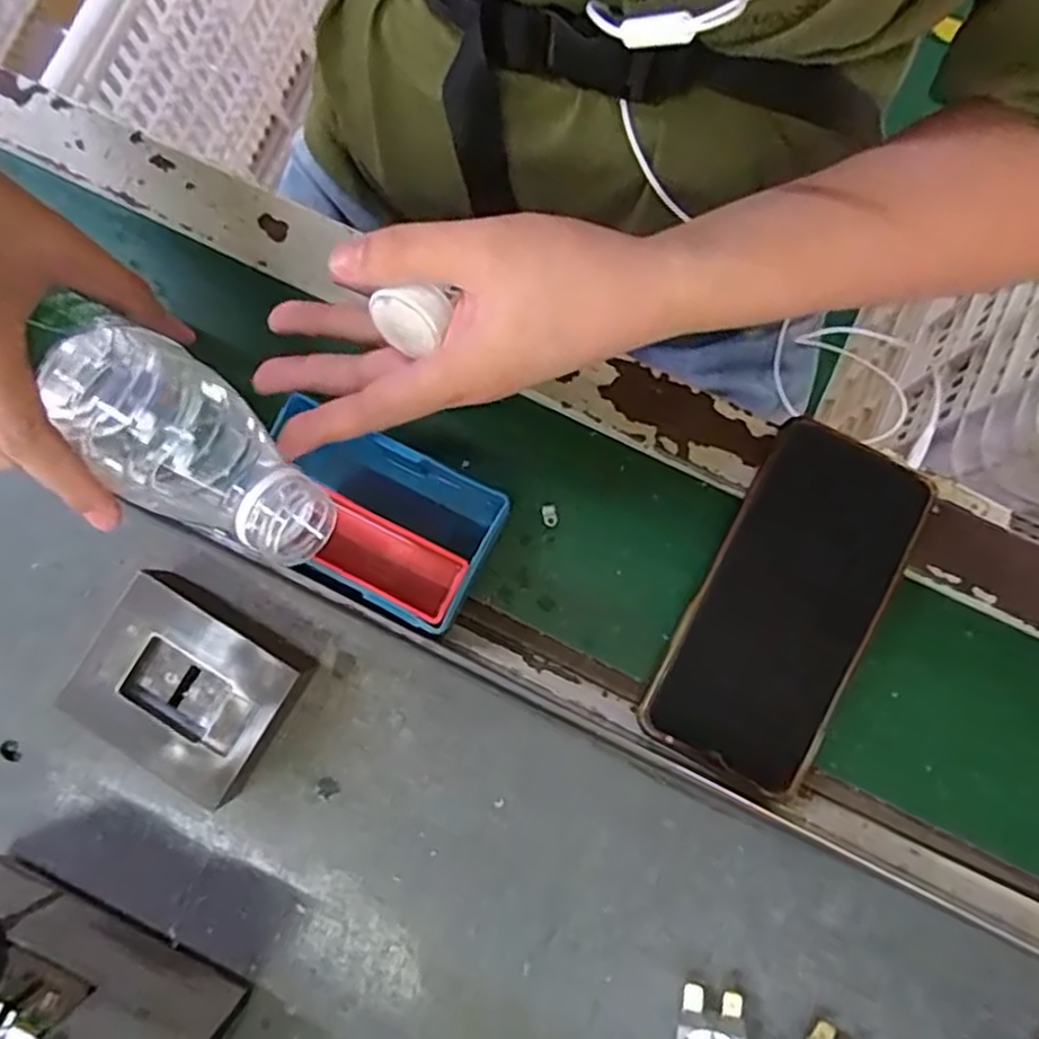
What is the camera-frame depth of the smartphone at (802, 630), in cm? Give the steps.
Edges: (863, 446), (708, 770)
Physical size across the line of sight ≈ 16.5 cm
Size in pixels = √((863 - 708)² + (770 - 446)²) = 359 px
Focal length ≈ 750 px
Distance from the camera = focal length × physical size / size in pixels = 750 × 16.5 / 359 = 34.5 cm
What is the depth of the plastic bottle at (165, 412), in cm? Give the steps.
Edges: (32, 322), (323, 548)
Physical size across the line of sight ≈ 13.9 cm
Size in pixels = √((323 - 32)² + (548 - 322)²) = 368 px
Distance from the camera = focal length × physical size / size in pixels = 750 × 13.9 / 368 = 28.3 cm
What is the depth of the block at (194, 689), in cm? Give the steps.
Edges: (97, 635), (266, 744)
Physical size across the line of sight ≈ 8.5 cm
Size in pixels = √((266 - 97)² + (744 - 635)²) = 201 px
Distance from the camera = focal length × physical size / size in pixels = 750 × 8.5 / 201 = 31.7 cm
